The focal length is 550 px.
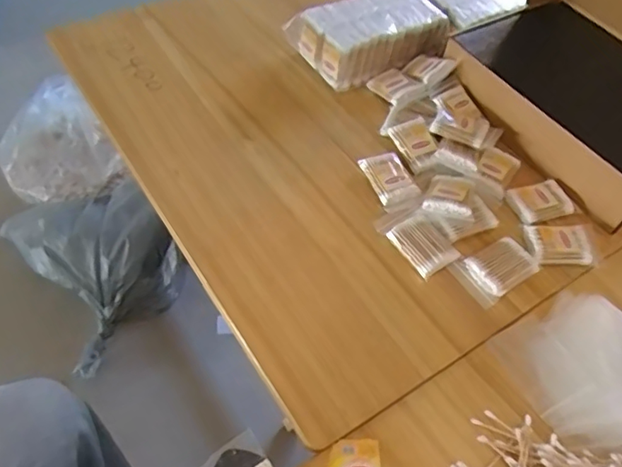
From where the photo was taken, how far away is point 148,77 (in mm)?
816

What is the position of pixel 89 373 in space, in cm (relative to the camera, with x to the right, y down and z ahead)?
(-40.9, 25.8, 101.1)

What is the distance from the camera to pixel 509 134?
764 millimetres

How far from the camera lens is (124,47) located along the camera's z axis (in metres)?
0.84

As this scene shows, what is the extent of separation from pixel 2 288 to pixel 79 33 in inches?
25.78

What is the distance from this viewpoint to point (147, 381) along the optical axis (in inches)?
41.02

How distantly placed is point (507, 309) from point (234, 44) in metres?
0.65

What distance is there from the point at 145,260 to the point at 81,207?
0.634 feet

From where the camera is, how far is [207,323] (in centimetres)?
112.1

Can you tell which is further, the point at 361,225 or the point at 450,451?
the point at 361,225

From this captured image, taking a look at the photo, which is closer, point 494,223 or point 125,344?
point 494,223

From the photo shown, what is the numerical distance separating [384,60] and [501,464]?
0.58m

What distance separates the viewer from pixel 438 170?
73.0cm

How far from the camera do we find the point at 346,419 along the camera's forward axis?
539 millimetres

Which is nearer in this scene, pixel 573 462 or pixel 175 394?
pixel 573 462

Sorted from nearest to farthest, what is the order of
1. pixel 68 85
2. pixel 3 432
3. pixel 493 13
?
pixel 3 432 → pixel 493 13 → pixel 68 85

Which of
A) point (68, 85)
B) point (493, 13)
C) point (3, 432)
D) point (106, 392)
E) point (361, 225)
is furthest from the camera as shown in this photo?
point (68, 85)

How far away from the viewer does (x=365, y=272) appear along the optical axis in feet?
2.09

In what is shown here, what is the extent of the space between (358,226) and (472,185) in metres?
0.17

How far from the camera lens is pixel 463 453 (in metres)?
0.53

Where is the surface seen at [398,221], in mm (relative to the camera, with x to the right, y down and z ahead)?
(108, -15, 673)

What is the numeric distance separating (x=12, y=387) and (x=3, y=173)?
0.80 metres

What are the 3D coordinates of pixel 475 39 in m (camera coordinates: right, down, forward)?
(0.238, -0.280, 0.794)
